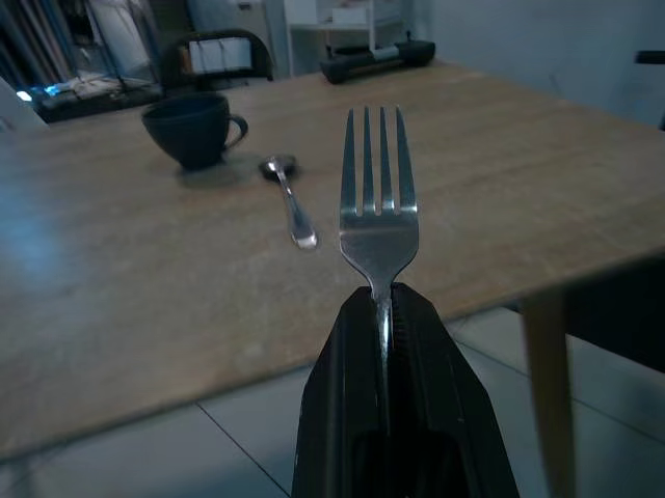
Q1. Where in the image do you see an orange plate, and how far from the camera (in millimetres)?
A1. I don't see any orange plate in this image.

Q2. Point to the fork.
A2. (379, 243)

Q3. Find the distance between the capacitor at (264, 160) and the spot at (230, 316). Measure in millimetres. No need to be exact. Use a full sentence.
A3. I'd need a view that shows the capacitor, and this one doesn't.

